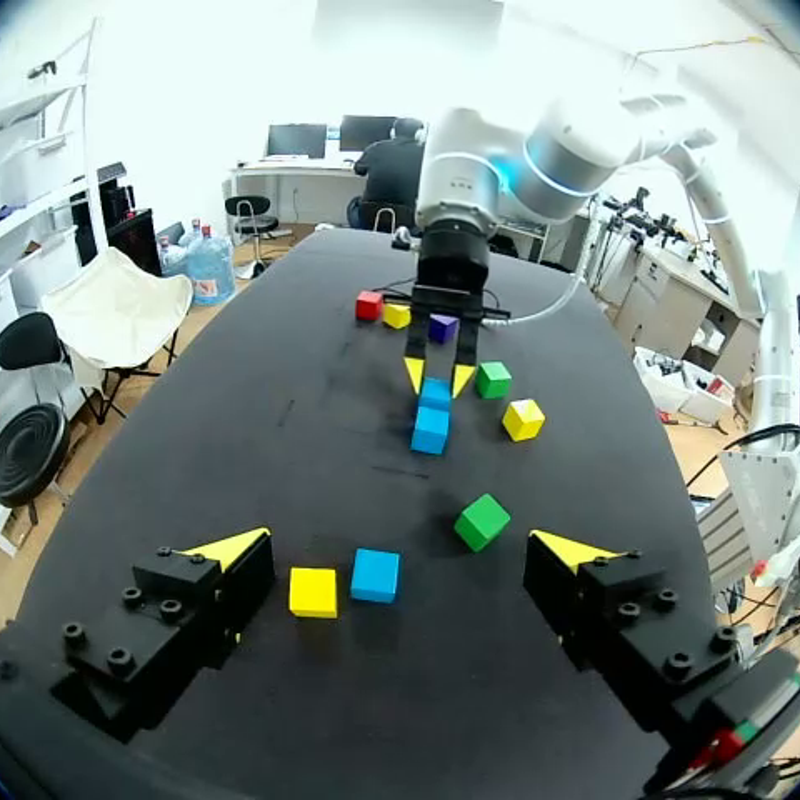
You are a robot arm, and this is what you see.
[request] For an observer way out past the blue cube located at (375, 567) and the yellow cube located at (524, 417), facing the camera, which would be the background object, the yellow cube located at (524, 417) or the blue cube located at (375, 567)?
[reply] the blue cube
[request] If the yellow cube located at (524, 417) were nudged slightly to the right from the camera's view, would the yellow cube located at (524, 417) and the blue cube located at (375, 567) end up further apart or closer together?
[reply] further apart
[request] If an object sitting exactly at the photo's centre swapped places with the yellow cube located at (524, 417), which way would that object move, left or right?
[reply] right
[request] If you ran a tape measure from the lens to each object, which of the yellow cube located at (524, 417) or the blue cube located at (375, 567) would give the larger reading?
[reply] the yellow cube
